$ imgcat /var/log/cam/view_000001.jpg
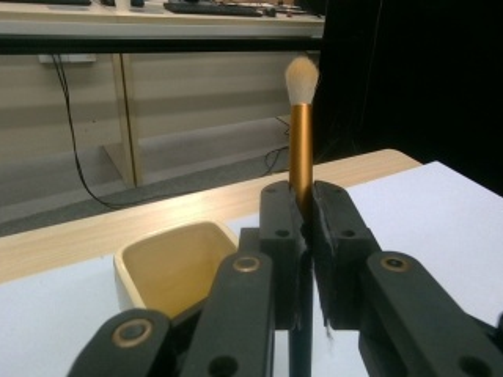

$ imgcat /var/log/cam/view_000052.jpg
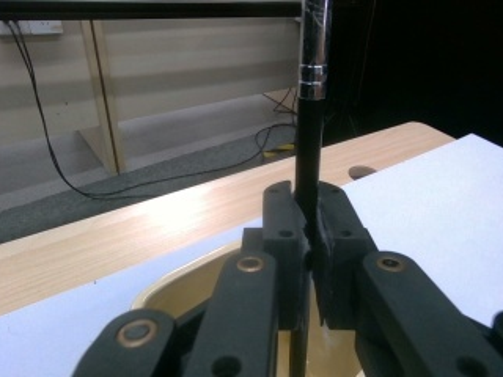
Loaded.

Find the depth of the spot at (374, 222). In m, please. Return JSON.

{"result_m": 0.35}

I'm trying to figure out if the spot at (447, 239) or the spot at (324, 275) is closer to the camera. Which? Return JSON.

{"result": "spot at (324, 275)"}

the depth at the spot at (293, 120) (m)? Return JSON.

{"result_m": 2.07}

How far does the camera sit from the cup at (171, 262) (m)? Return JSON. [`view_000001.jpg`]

{"result_m": 0.27}

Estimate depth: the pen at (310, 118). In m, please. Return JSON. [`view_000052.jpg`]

{"result_m": 0.08}

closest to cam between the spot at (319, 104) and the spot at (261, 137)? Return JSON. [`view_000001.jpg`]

{"result": "spot at (319, 104)"}

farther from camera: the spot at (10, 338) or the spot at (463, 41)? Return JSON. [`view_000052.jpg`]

{"result": "spot at (463, 41)"}

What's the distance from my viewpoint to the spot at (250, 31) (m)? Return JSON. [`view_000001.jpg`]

{"result_m": 1.45}

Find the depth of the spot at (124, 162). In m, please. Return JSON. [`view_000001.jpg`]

{"result_m": 1.55}

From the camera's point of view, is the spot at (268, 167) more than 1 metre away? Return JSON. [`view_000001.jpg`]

{"result": true}

